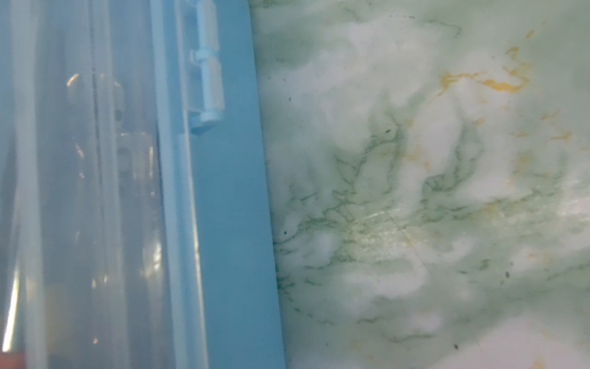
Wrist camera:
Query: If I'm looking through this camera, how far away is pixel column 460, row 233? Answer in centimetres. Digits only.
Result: 14.6
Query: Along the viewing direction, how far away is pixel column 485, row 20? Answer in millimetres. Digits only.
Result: 145
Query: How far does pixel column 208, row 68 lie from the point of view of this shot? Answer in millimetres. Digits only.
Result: 94
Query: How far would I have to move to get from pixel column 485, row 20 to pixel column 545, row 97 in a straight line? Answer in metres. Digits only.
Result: 0.032
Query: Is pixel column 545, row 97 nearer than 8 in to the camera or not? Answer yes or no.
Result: Yes
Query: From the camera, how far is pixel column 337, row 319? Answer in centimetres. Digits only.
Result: 16.0
